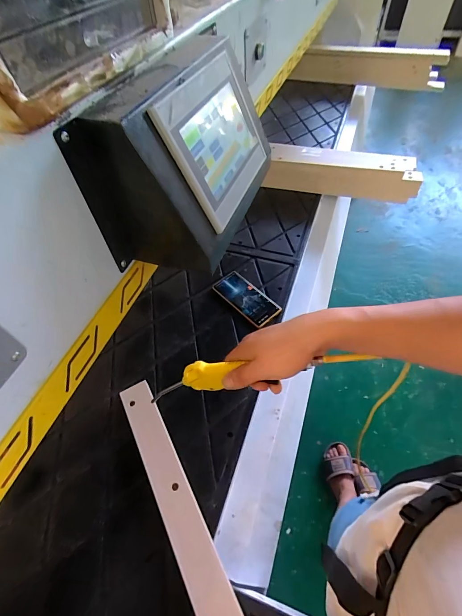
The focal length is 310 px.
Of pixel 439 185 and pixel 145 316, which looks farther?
pixel 439 185

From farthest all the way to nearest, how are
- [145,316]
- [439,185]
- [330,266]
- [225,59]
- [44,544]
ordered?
[439,185], [330,266], [145,316], [44,544], [225,59]

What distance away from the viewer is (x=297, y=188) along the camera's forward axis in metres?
0.955

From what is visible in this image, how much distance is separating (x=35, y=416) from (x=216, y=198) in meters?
0.316

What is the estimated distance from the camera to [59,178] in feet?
1.000

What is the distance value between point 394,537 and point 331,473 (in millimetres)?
978

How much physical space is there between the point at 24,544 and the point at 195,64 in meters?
0.703

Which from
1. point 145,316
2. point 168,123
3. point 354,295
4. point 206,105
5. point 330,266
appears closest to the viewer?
point 168,123

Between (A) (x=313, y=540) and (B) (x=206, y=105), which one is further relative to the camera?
(A) (x=313, y=540)

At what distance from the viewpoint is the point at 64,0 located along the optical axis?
25.6 cm

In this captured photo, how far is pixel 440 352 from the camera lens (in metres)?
0.314

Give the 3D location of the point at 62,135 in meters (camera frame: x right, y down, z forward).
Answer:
(-0.152, -0.156, 0.276)

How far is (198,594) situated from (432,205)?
2614mm

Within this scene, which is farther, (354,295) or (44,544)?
(354,295)

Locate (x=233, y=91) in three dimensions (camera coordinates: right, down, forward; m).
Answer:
(0.003, -0.291, 0.411)

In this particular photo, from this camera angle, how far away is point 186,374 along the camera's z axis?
0.412 meters

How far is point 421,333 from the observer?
12.21 inches

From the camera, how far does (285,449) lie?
63.4 cm

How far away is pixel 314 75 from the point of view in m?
1.485

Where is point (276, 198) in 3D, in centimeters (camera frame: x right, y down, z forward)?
(14.6, -35.2, 98.6)

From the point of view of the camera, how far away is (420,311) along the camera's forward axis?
31.6 cm

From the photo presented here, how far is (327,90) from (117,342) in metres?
1.629

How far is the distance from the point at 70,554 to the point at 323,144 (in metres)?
1.355
